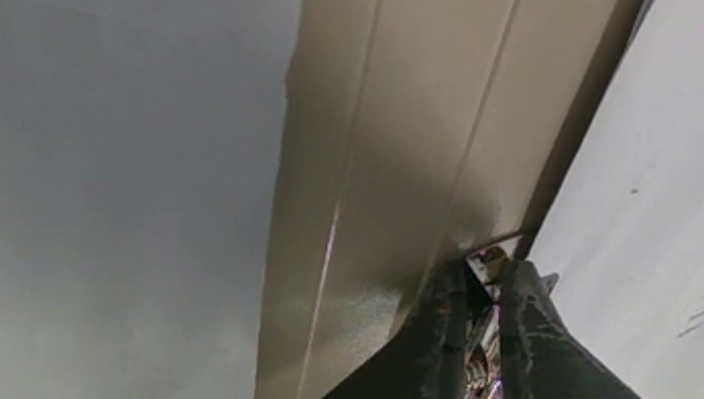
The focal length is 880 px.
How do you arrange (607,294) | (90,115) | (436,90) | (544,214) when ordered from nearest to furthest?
(90,115) → (436,90) → (544,214) → (607,294)

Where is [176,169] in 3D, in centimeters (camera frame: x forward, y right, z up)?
(9.7, -1.8, 0.3)

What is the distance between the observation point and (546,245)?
0.505 feet

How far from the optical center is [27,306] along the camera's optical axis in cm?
10.1

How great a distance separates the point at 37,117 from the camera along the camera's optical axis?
0.084m

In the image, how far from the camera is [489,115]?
117mm

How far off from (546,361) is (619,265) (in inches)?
3.71

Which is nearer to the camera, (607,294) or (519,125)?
(519,125)

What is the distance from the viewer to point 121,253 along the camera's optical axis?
10.2 cm

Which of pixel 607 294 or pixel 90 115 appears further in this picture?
pixel 607 294

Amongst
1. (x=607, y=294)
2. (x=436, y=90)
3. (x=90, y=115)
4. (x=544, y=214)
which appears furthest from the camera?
(x=607, y=294)

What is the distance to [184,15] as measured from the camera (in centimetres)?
8.3

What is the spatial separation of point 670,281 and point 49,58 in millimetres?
168

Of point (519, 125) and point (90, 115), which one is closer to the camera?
point (90, 115)

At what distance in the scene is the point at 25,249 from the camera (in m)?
0.095

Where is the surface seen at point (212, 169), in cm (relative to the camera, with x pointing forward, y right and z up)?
(10.0, -1.5, 0.3)

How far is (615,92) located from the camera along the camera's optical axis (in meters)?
0.127

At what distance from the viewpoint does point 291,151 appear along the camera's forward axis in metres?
0.103

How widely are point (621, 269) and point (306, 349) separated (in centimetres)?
7.8

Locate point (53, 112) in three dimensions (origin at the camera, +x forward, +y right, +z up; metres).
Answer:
(0.084, -0.027, 0.008)

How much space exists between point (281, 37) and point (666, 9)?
59mm

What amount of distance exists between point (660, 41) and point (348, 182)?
5.1 cm
